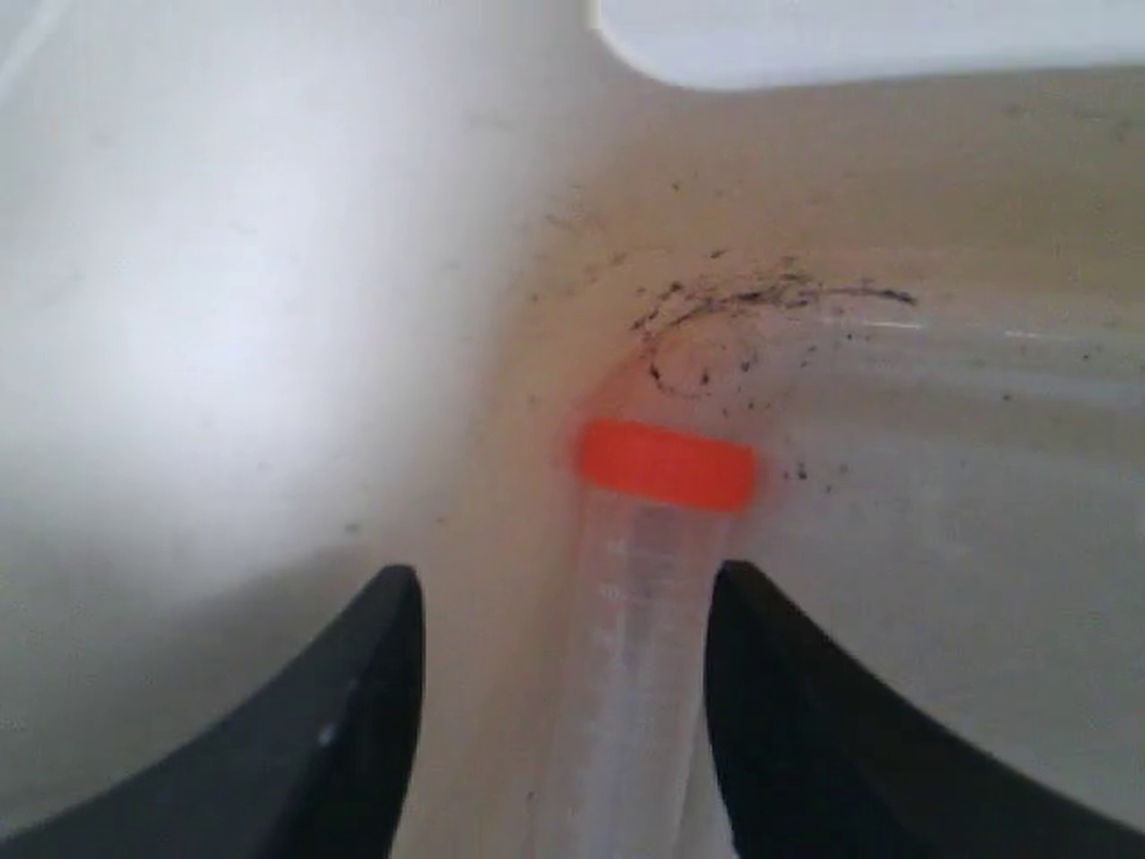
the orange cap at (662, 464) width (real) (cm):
1.4
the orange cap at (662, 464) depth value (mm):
163
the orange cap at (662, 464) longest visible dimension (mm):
36
